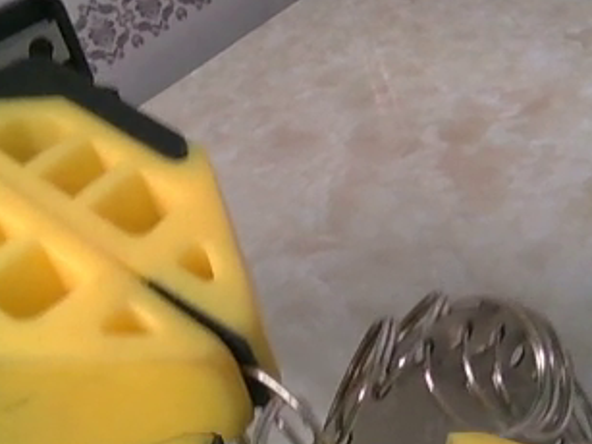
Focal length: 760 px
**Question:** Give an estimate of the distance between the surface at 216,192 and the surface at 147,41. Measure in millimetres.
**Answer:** 743 millimetres

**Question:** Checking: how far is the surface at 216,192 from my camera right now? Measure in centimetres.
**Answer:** 11.7 centimetres

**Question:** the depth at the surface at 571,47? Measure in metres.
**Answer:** 0.595 metres

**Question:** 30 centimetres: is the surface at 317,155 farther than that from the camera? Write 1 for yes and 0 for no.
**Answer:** 1

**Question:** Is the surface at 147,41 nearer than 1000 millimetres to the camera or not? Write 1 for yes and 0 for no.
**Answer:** 1

